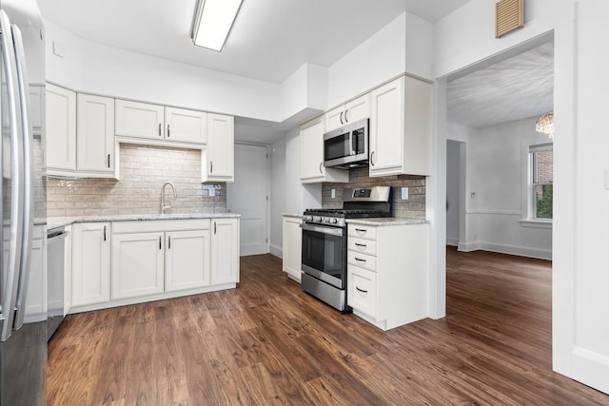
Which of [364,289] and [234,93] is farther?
[234,93]

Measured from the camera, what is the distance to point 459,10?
241 centimetres

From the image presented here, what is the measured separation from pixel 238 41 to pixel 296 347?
2.91 m

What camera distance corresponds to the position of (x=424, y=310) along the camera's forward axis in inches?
105

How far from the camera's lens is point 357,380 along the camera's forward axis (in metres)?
1.72

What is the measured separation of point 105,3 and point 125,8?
142 millimetres

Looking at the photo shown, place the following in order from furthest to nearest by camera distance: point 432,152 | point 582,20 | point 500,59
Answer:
1. point 432,152
2. point 500,59
3. point 582,20

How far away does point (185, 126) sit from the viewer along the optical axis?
11.4 feet

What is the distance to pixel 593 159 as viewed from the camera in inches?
65.5

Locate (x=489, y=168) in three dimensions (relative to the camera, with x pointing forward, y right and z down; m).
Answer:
(6.10, 3.87, -0.72)

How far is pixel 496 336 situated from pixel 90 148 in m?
4.11

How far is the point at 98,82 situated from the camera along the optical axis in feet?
10.0

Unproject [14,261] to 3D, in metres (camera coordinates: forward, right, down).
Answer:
(0.87, -0.86, 0.18)

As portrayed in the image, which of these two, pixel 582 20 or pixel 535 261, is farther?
pixel 535 261

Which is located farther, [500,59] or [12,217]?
[500,59]

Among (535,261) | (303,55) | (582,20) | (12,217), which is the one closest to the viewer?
(12,217)

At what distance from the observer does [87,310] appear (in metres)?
2.78

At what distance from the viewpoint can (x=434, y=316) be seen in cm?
263

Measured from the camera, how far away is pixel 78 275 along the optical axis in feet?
8.87

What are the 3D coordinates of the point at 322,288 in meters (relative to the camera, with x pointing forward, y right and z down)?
(3.01, 0.18, 0.89)

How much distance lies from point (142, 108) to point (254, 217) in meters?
2.87

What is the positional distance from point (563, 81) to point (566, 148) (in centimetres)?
41

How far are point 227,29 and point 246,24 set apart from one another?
185 mm
